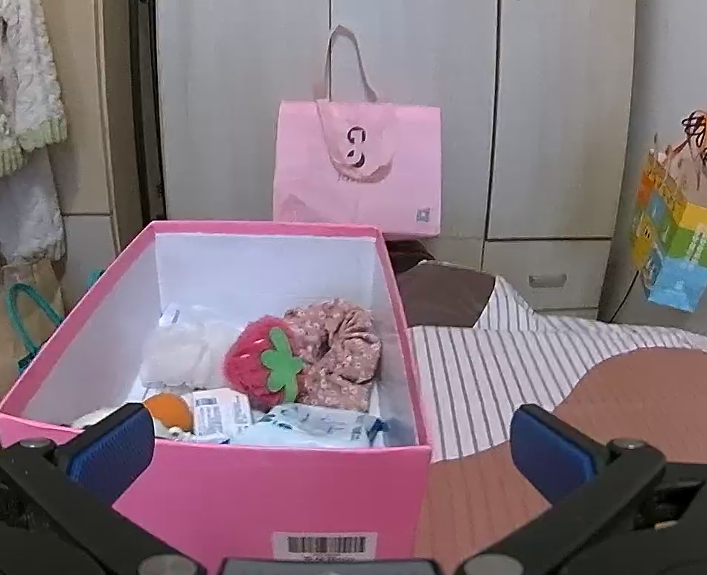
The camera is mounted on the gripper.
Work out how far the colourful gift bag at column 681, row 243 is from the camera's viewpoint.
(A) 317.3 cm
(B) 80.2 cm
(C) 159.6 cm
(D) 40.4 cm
B
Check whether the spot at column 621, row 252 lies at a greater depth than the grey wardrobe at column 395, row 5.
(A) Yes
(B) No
A
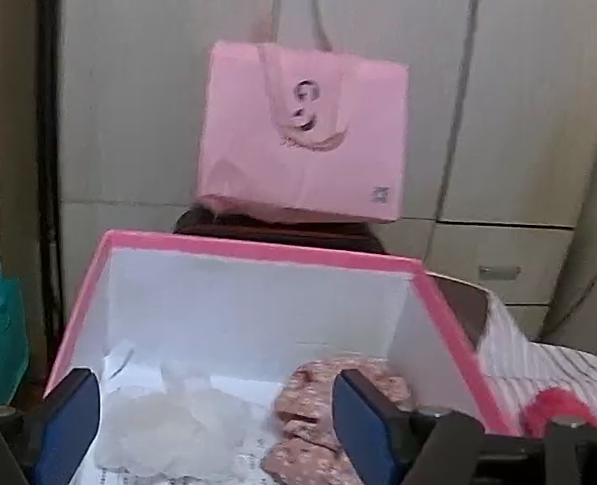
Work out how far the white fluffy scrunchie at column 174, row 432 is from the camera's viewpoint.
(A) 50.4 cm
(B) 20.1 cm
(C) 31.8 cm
C
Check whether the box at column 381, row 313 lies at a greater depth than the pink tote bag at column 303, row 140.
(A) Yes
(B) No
B
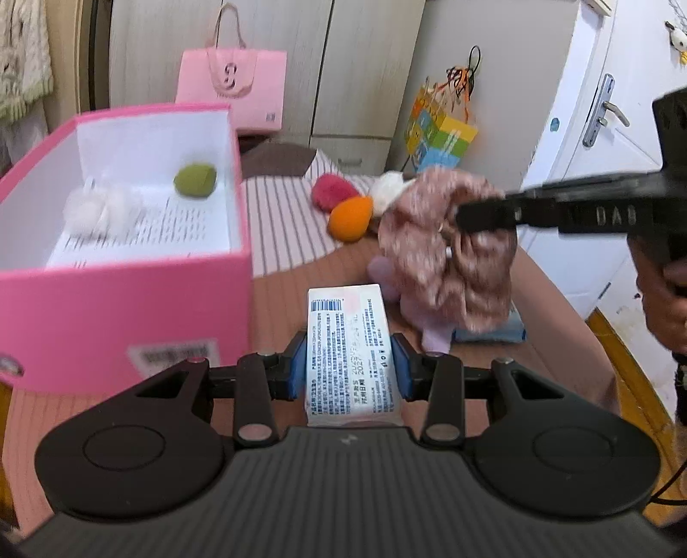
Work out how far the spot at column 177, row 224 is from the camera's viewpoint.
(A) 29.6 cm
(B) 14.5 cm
A
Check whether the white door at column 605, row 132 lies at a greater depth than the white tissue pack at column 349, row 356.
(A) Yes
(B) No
A
